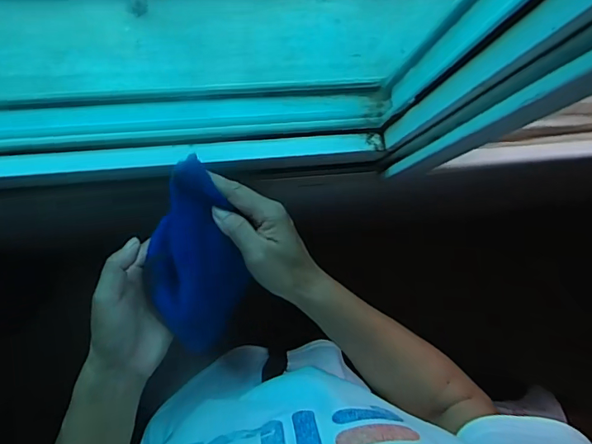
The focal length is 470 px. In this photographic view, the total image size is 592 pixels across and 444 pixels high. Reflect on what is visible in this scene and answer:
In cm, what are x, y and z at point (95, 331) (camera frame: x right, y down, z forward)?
(-16.7, 9.1, 38.3)

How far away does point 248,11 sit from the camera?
0.561m

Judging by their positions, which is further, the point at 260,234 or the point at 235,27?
the point at 235,27

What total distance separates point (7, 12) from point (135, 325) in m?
0.389

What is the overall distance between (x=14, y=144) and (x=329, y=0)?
0.404m

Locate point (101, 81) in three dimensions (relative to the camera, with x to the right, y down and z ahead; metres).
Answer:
(-0.219, -0.158, 0.519)

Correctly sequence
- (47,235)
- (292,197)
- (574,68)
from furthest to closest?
(292,197) > (47,235) > (574,68)

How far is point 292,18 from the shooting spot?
1.850 feet

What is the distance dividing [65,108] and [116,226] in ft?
0.760

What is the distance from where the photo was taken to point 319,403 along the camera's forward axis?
0.377m

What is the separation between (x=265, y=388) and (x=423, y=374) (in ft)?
0.496

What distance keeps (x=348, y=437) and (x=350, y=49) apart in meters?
0.434

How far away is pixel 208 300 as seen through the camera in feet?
1.391

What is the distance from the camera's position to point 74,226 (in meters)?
0.674

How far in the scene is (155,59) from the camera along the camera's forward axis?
1.748 feet

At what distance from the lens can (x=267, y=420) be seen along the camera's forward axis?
14.82 inches

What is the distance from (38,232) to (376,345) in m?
0.491

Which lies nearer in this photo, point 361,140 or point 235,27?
point 361,140

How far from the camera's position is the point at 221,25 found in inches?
21.94

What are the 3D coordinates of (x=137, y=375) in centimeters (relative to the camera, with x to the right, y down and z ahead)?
(-13.9, 13.4, 40.5)

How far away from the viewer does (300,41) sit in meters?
0.562

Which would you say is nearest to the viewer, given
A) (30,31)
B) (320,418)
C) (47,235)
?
(320,418)

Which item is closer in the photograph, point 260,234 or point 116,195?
point 260,234
